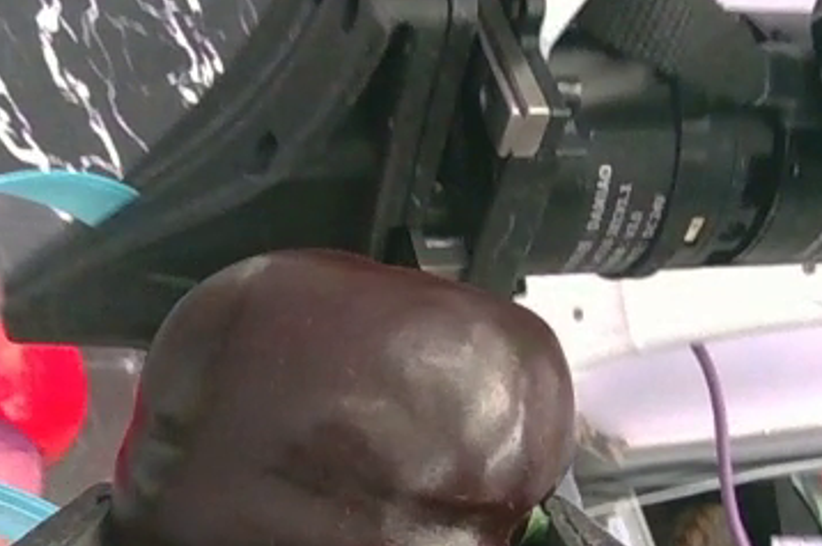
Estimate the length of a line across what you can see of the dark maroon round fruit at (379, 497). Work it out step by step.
Real size ≈ 5.3 cm
Edge pixels: (128, 430), (520, 536)
Apparent size = sqrt((520 - 128)^2 + (536 - 430)^2) = 406 px
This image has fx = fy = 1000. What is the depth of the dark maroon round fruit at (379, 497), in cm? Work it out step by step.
Depth = focal length * real size / apparent size = 1000 * 5.3 / 406 = 13.1 cm
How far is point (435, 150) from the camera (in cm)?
17.3
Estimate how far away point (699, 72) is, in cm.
18.9
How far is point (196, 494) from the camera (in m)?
0.125
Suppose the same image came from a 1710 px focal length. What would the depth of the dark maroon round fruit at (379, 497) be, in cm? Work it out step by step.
Depth = focal length * real size / apparent size = 1710 * 5.3 / 406 = 22.3 cm
